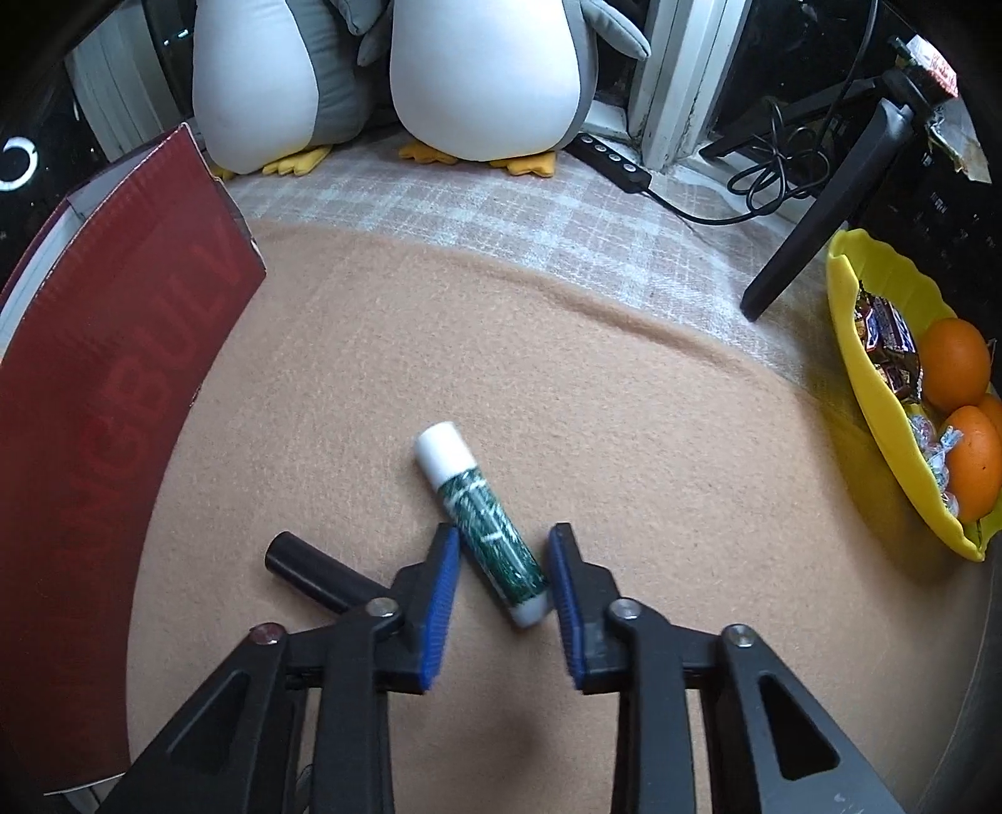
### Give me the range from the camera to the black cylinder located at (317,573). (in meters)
0.108 m.

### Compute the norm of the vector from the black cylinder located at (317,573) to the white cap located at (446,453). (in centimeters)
5.9 cm.

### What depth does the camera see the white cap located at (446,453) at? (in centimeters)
12.5 cm.

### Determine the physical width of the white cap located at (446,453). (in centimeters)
1.7 cm.

